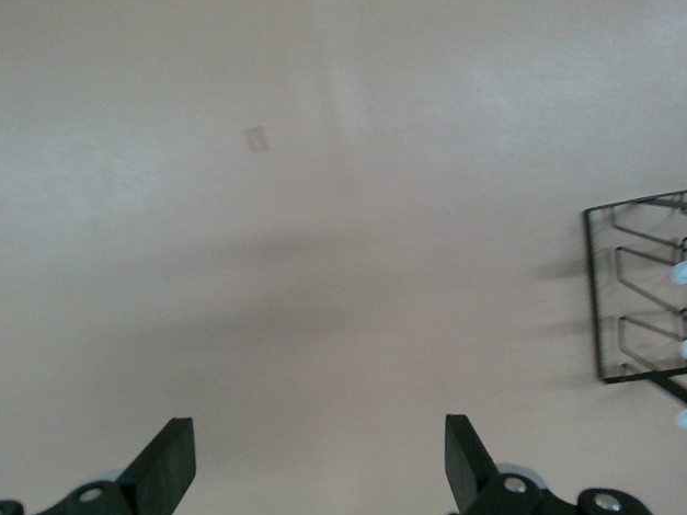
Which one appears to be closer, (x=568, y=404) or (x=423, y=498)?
(x=568, y=404)

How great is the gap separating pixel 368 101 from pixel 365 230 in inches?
5.99

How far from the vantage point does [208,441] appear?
0.61 meters

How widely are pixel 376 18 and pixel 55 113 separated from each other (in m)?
0.41

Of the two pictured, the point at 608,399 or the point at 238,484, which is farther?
the point at 238,484

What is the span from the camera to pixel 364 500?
0.61m

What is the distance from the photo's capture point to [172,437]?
133 mm

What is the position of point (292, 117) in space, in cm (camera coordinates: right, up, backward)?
(-6.1, 16.6, -50.8)

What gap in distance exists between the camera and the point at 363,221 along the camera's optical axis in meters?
0.53

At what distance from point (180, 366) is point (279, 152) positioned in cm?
32.6

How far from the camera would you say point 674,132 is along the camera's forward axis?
47.0 centimetres

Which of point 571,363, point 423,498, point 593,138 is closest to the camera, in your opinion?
point 593,138

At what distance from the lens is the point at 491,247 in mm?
517

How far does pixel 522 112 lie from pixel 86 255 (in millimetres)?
580

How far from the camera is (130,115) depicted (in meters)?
0.53

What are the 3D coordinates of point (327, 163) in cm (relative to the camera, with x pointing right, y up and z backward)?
(-2.0, 11.3, -51.5)

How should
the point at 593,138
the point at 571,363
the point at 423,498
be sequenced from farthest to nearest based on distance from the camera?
the point at 423,498 → the point at 571,363 → the point at 593,138

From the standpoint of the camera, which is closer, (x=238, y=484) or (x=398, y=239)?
(x=398, y=239)

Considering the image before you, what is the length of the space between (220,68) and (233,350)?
1.173 feet

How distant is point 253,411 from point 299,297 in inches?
7.21

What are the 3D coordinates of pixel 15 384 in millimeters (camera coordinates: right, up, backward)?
(-481, -186, -622)

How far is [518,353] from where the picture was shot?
54.1 centimetres

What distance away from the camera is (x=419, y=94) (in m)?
0.49
